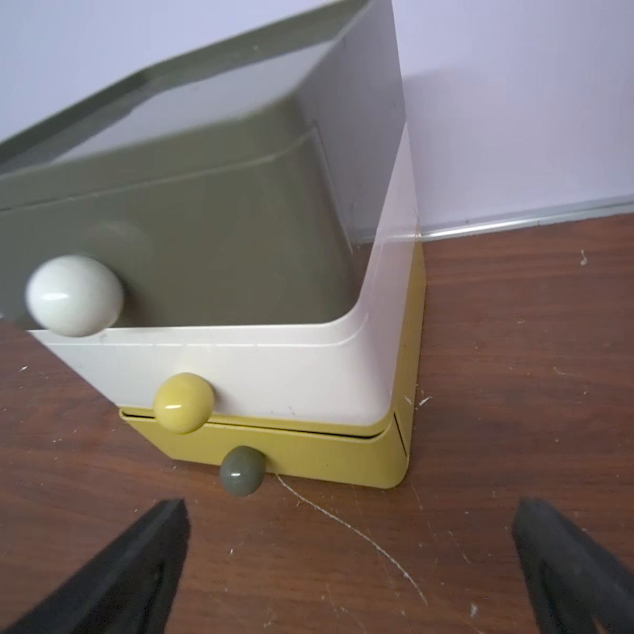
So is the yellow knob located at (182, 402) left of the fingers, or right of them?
Left
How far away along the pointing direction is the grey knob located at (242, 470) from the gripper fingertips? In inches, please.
Approx. 3.8 inches
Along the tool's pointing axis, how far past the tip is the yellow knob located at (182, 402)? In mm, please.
Approx. 77 millimetres
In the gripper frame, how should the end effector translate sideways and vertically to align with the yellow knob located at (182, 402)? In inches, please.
3.1 inches to the left, then 1.0 inches down
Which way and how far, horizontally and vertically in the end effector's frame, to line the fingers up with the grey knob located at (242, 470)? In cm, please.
6.0 centimetres to the left, then 9.0 centimetres down
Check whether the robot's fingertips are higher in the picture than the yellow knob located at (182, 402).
No
